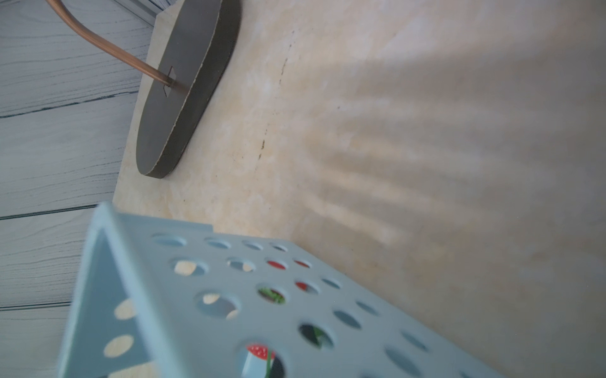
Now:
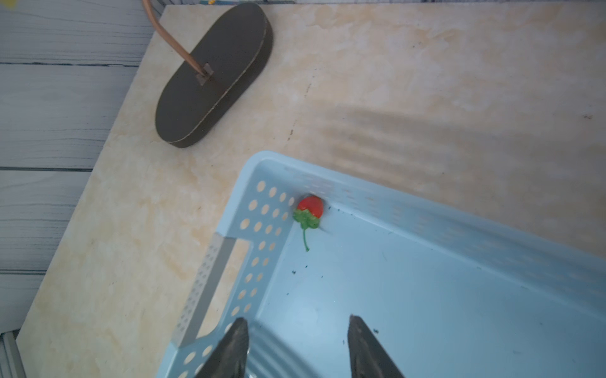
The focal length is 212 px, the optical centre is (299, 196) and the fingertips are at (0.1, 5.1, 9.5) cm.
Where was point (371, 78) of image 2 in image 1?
[385, 18]
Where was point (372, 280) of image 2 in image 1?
out of view
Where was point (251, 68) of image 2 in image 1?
[210, 59]
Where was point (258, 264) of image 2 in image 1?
out of view
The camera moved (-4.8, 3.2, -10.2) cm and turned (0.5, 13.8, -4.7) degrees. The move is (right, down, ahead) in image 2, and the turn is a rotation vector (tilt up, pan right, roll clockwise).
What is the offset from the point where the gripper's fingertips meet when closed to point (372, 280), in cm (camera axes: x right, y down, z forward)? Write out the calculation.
Match in image 1: out of view, so can't triangulate
Depth by eye ≈ 17.6 cm
Right of the camera ≈ 6.1 cm
Down from the camera ≈ 6.5 cm
Offset = (right, down, depth) - fingertips = (6.1, 6.5, 17.6) - (0.1, 5.1, 9.5) = (6.0, 1.4, 8.1) cm
Is that point where the fingertips would close? no
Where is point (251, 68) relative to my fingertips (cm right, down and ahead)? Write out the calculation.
Match in image 1: (210, 59)
Lens distortion: small
Corrected for the turn = (210, 59) rotated by (-0.5, -13.8, 4.7) degrees = (157, 33)
Parallax in x = 157 - 251 = -94 px
Pixels from centre = 157 - 299 = -142 px
Depth = (focal length * move right - pixels from centre * move ahead) / parallax = (212 * (-4.8) - (-142) * (-10.2)) / (-94) = (-1017.6 - 1448.4) / (-94) = -2466 / (-94) = 26.2 cm
Right of the camera ≈ -6.0 cm
Down from the camera ≈ -14.8 cm
Offset = (right, down, depth) - fingertips = (-6.0, -14.8, 26.2) - (0.1, 5.1, 9.5) = (-6.1, -19.9, 16.7) cm
Is that point where the fingertips would close? no
